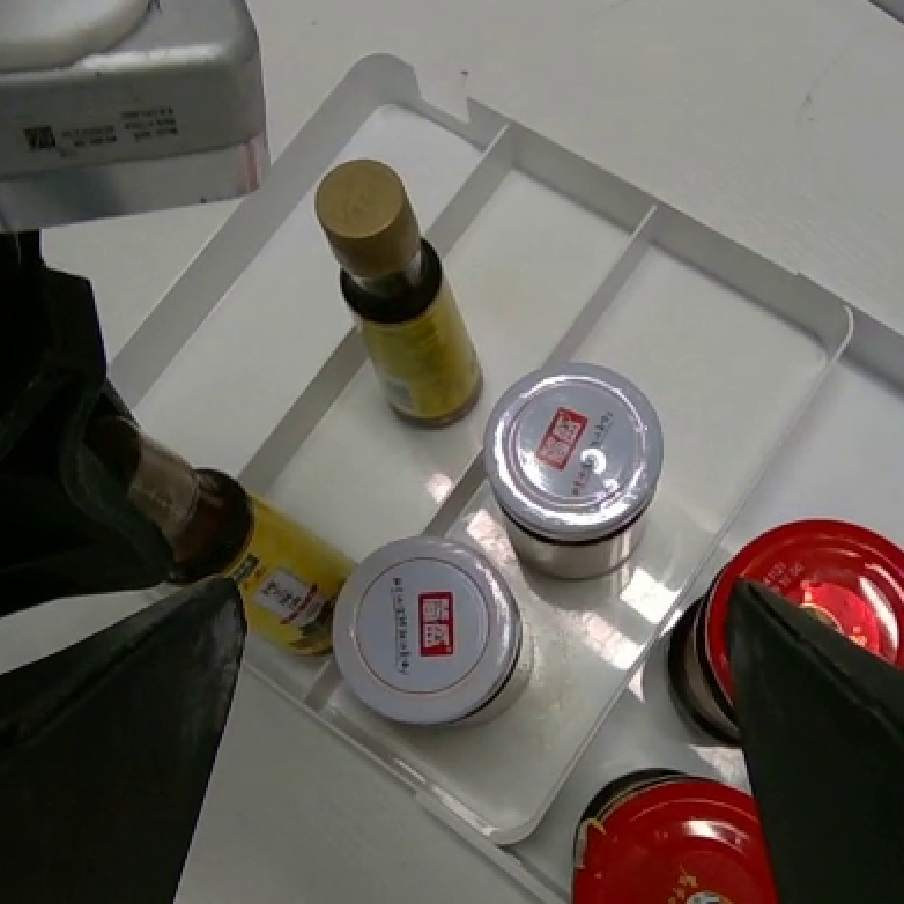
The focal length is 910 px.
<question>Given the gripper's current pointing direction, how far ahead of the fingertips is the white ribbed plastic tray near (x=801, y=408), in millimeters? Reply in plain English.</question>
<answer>To be level with the white ribbed plastic tray near (x=801, y=408), the gripper must still advance 203 mm.</answer>
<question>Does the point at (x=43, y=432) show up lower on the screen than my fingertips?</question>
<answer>No.</answer>
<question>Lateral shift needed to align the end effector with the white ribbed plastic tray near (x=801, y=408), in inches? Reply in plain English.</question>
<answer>For the fingers to line up with the white ribbed plastic tray near (x=801, y=408), the hand should shift 5.1 in to the right.</answer>
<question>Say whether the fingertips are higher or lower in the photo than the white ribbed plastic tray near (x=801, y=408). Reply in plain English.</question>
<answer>In the photo, the fingertips appear lower than the white ribbed plastic tray near (x=801, y=408).</answer>
